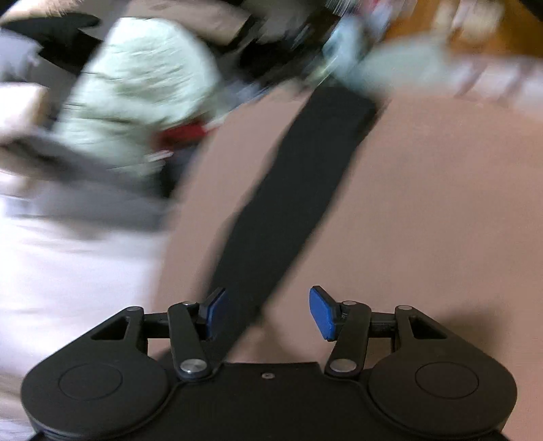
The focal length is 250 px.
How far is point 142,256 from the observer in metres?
0.76

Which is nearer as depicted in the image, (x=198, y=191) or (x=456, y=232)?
(x=456, y=232)

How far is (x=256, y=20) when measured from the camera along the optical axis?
0.63m

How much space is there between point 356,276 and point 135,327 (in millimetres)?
127

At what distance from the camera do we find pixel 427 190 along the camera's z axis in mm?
127

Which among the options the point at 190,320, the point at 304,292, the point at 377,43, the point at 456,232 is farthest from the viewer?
the point at 377,43

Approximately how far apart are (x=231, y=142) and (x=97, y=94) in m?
0.59

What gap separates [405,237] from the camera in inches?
5.22

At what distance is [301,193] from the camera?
0.706 ft

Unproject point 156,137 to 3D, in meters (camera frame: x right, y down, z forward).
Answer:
(-0.404, -0.352, 0.791)

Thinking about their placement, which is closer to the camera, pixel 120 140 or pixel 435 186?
pixel 435 186

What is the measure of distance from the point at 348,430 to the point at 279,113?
1.037ft

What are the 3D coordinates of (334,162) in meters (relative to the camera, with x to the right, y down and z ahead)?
(0.052, -0.060, 0.195)

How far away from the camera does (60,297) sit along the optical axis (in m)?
0.63

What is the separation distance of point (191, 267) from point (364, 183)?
0.899 ft

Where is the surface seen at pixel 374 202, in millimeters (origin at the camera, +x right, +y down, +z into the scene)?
(69, -22, 156)

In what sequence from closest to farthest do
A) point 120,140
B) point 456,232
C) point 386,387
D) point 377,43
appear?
point 386,387
point 456,232
point 120,140
point 377,43

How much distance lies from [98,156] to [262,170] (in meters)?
0.64

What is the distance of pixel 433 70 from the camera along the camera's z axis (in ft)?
2.05

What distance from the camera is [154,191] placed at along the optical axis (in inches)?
32.52

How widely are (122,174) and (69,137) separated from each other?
22.8cm

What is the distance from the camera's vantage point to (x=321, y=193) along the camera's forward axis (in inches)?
7.72

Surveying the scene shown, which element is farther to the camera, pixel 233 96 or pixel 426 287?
pixel 233 96
